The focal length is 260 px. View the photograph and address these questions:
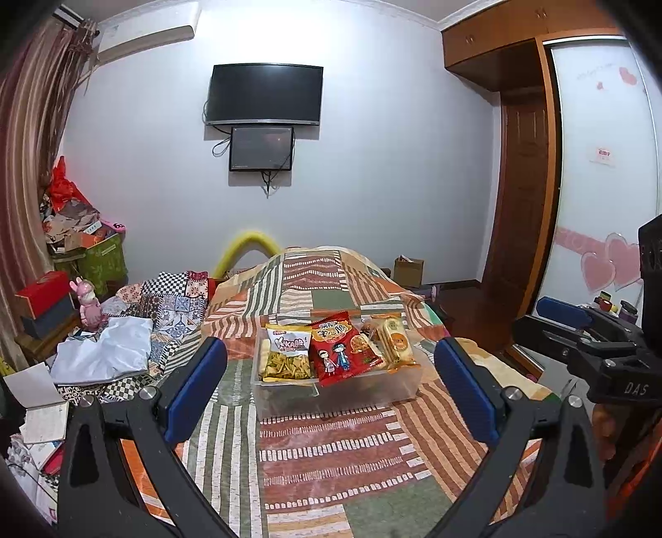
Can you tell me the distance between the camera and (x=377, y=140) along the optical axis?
1632 millimetres

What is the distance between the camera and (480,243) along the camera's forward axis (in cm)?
221.3

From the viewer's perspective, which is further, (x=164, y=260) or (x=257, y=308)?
(x=164, y=260)

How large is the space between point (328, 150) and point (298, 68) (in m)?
0.62

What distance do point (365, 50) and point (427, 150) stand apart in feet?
3.05

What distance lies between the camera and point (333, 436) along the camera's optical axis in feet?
0.94

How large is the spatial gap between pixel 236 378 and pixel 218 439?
0.420 ft

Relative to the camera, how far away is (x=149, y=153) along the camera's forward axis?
1.24 metres

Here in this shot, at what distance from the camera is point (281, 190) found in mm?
1591

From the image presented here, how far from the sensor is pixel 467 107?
1694 mm

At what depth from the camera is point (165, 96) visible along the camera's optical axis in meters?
1.13

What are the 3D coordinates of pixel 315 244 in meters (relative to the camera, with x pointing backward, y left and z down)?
(-1.784, 0.113, -0.161)

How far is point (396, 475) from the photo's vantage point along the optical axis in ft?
0.72

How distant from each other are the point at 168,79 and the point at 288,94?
0.88 m

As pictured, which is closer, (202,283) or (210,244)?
(202,283)

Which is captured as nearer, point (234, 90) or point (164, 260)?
point (234, 90)

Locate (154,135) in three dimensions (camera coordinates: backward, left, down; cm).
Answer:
(-121.3, 117.3, -87.3)

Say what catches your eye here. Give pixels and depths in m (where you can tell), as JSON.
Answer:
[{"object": "white-and-yellow chip bag", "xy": [287, 352], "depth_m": 0.330}, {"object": "wardrobe", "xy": [526, 186], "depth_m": 1.612}, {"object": "striped quilt", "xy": [331, 455], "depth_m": 0.254}, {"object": "clear plastic bin", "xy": [331, 395]}, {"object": "red snack bag", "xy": [343, 352], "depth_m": 0.333}]
